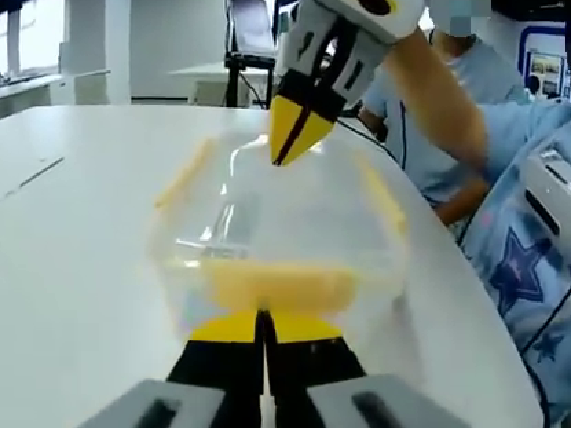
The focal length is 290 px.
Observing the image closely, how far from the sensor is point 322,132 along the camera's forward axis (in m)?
0.205

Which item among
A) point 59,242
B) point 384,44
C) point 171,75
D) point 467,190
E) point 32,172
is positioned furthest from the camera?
point 171,75

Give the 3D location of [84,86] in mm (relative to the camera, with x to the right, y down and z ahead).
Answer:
(-2723, -1660, 2957)

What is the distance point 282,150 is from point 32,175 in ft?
1.284

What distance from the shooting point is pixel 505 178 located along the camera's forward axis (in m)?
0.317

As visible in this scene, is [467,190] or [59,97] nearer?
[467,190]

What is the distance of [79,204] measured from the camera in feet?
0.897

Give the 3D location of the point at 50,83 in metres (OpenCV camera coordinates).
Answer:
(-2.272, -1.186, 1.899)

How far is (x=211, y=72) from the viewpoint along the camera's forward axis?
1973mm

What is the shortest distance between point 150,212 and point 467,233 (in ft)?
1.471

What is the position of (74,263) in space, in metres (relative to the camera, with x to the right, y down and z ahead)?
(-0.176, 0.049, 0.198)

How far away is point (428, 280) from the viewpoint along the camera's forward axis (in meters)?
0.234

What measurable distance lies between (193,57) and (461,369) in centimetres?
496.3

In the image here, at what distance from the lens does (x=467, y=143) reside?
34.0 cm

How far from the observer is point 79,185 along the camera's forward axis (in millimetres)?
312

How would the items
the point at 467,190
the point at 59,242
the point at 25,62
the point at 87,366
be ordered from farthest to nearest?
1. the point at 25,62
2. the point at 467,190
3. the point at 59,242
4. the point at 87,366

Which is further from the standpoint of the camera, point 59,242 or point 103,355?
point 59,242

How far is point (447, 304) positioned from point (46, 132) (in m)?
0.797

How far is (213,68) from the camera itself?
7.734ft

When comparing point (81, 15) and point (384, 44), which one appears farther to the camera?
point (81, 15)

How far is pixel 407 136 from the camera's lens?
0.754 meters

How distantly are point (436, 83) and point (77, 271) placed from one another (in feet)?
1.392

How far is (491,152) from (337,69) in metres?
0.297
